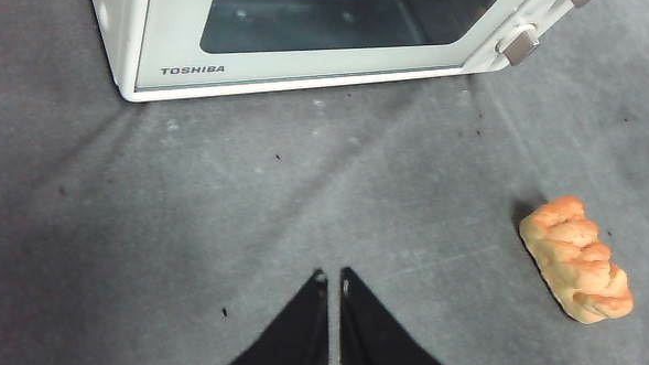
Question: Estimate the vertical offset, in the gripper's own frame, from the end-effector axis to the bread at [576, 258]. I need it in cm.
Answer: Down by 14.3 cm.

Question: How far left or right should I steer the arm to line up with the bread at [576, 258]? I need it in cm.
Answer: Right by 19.6 cm.

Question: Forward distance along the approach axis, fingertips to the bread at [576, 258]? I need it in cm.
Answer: Approximately 24.0 cm.

